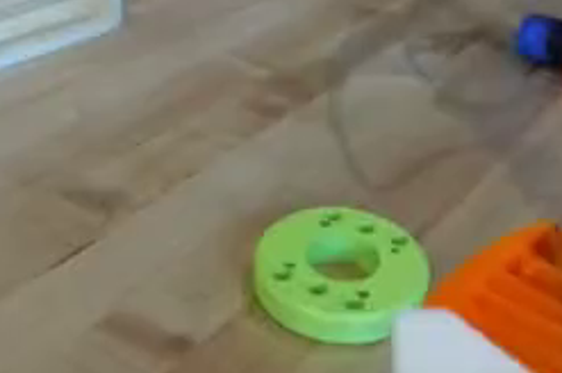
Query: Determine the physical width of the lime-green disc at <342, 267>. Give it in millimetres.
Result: 88
